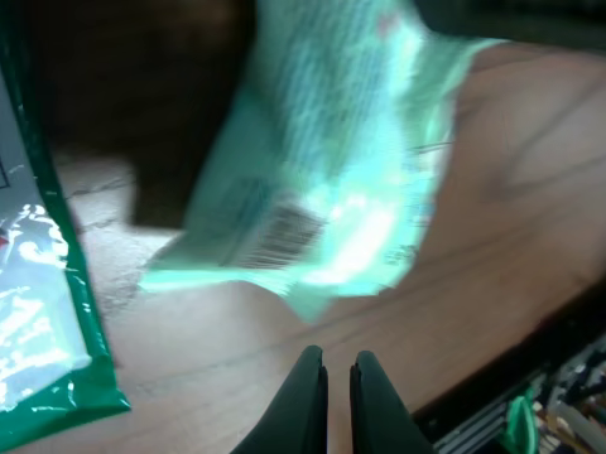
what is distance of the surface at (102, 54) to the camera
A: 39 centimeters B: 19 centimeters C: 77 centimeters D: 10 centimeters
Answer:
D
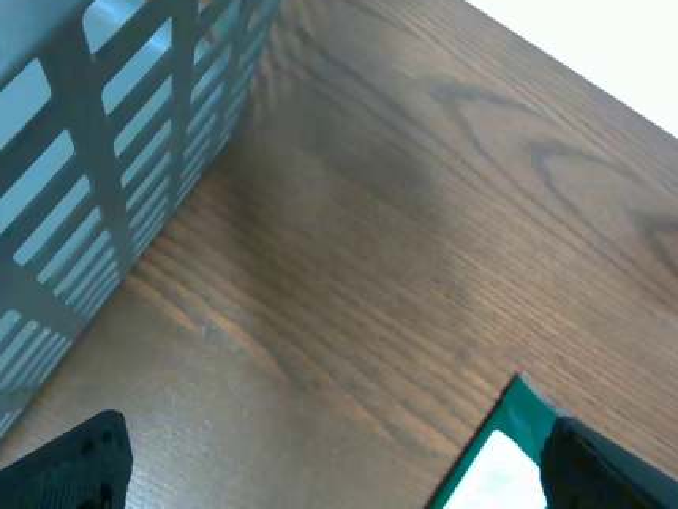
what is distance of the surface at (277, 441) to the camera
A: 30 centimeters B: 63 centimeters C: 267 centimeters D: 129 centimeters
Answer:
A
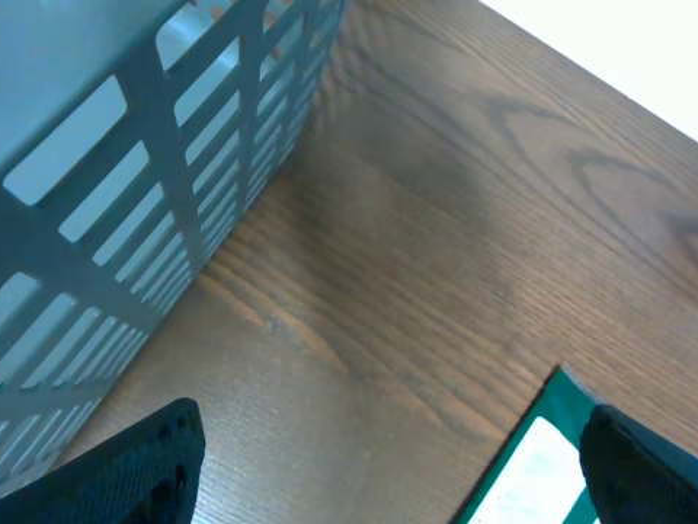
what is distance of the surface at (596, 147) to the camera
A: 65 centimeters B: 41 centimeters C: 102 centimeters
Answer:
B
